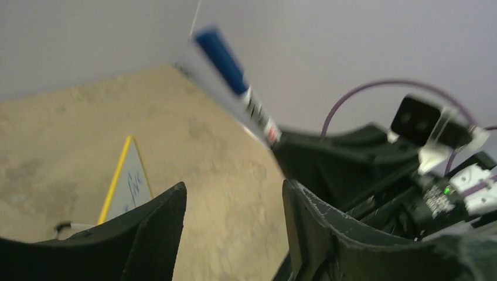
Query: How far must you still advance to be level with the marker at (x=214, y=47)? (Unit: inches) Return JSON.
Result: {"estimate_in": 1.5}
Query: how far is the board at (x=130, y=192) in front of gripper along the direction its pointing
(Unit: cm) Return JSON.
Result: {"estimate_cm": 11.5}
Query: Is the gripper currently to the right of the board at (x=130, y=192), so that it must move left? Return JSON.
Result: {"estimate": true}
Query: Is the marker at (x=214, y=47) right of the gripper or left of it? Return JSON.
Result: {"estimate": "left"}
